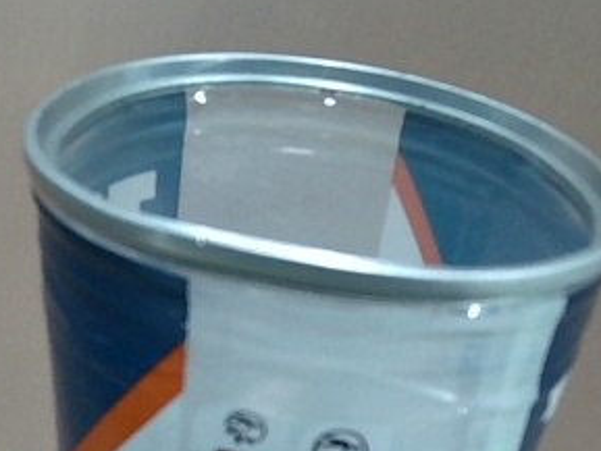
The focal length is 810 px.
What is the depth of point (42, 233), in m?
0.093
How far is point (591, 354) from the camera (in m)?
0.271
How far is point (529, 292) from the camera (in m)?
0.087
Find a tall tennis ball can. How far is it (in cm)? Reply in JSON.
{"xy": [327, 271], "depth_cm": 8.0}
